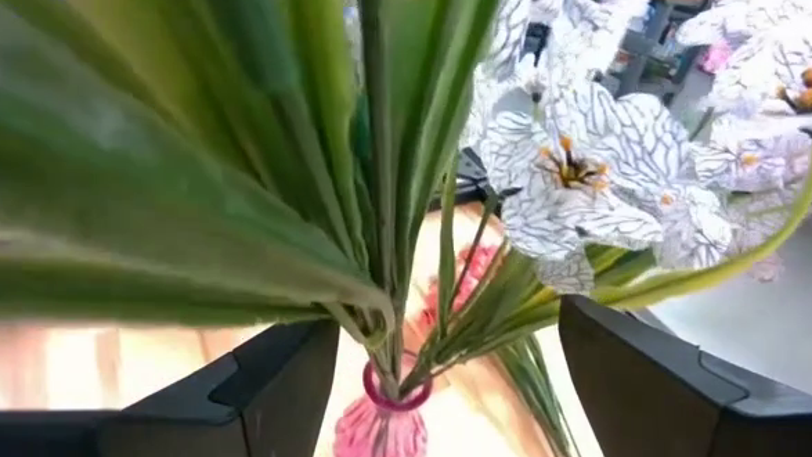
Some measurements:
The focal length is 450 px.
Query: how much further forward from the gripper tips to the green flower stem @ column 656, row 284
[m]
Result: Approximately 0.020 m
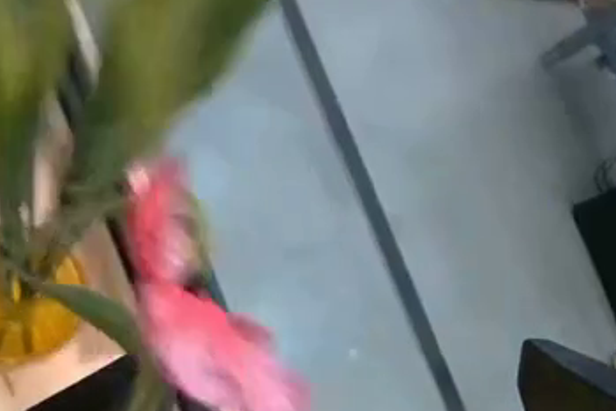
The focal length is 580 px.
Query: how much further forward from the gripper tips to the yellow vase
[m]
Result: Approximately 0.152 m
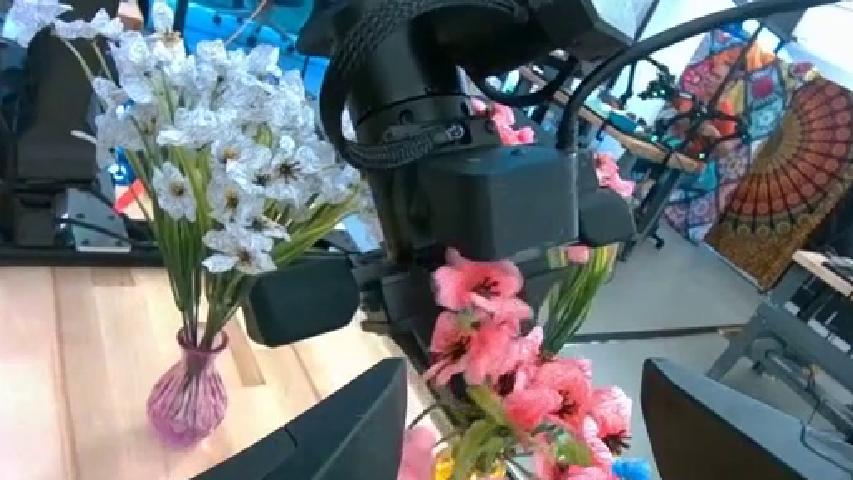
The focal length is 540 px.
Query: how much further forward from the gripper tips to the pink-purple vase
[m]
Result: Approximately 0.285 m
